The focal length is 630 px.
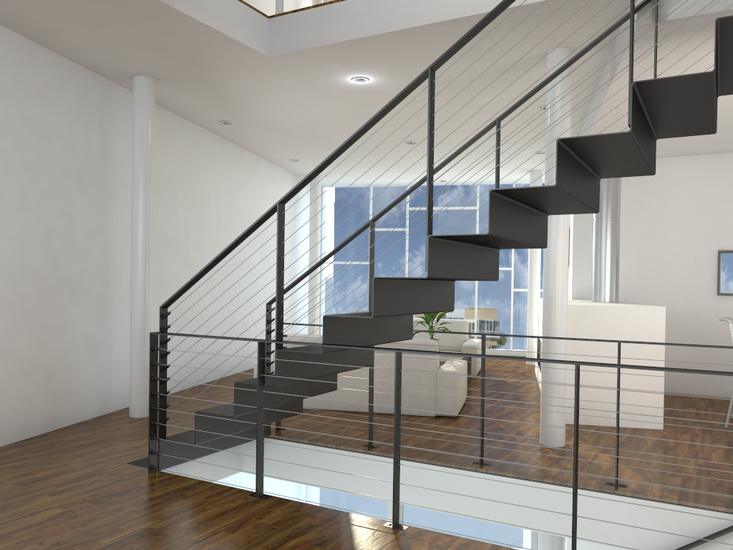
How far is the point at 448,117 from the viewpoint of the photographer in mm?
5416

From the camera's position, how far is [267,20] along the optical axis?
4018mm

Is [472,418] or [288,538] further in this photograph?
[472,418]

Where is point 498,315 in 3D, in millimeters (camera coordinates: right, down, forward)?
(1864, 336, 8958)

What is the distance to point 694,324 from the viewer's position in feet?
19.2

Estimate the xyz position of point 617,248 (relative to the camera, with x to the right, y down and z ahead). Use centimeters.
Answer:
(214, -37, 541)

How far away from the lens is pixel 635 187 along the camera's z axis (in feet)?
20.0

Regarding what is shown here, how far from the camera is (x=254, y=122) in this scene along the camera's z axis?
5.71 m

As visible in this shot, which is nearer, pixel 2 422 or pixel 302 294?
pixel 2 422

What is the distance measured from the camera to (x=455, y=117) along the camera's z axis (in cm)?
544

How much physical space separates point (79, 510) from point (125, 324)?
233 cm

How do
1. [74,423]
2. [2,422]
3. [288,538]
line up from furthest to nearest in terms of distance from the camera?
[74,423]
[2,422]
[288,538]

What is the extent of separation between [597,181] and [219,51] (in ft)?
7.99

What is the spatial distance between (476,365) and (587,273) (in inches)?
57.7

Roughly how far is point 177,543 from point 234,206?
4.70 metres

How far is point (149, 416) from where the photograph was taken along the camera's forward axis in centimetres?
318

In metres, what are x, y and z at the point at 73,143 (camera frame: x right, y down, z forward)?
(-1.94, -0.98, 4.20)

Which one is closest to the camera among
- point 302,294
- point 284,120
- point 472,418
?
point 472,418

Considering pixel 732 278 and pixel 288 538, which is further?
pixel 732 278

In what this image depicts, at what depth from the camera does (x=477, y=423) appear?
14.6 ft

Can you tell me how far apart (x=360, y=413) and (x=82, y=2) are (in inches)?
124

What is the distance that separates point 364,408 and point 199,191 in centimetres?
262

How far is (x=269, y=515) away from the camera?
263 centimetres
